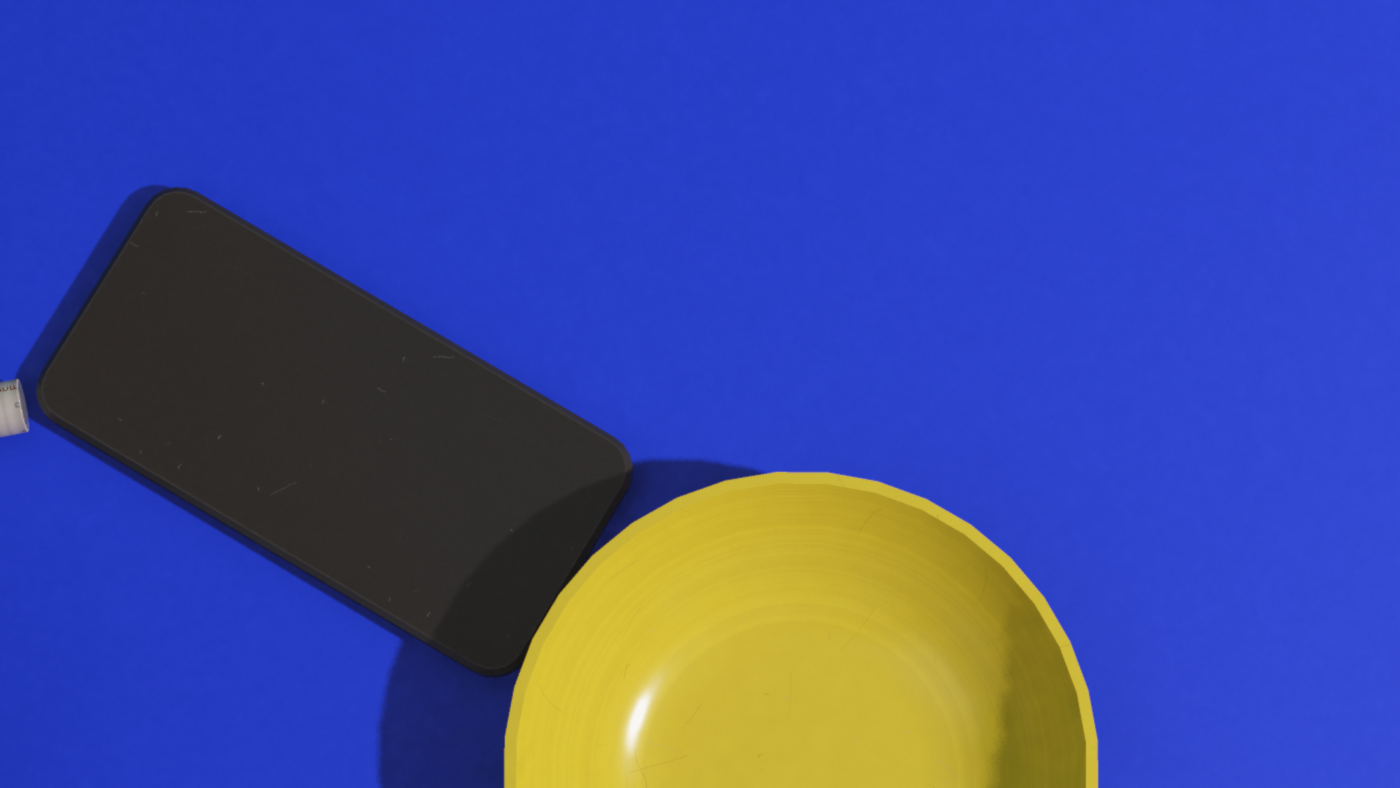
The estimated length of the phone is 0.5 feet.
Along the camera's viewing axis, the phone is 4.4 feet out.
